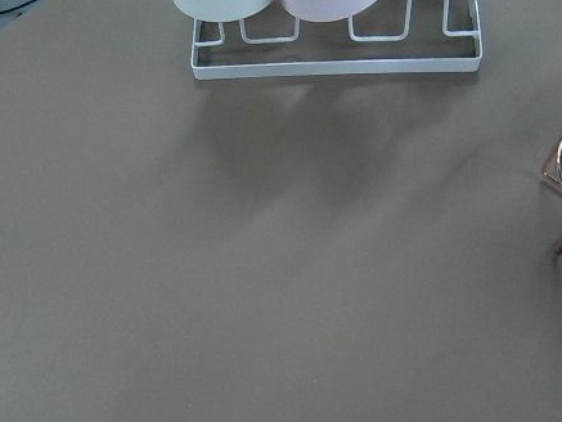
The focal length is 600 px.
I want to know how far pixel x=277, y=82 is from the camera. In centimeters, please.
49.1 centimeters
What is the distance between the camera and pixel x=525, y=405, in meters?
0.362 meters
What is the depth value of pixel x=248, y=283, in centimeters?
41.3 centimeters
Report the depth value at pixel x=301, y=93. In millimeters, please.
484 millimeters
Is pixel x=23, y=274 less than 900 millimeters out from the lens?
yes
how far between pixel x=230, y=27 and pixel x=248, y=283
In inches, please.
9.0 inches
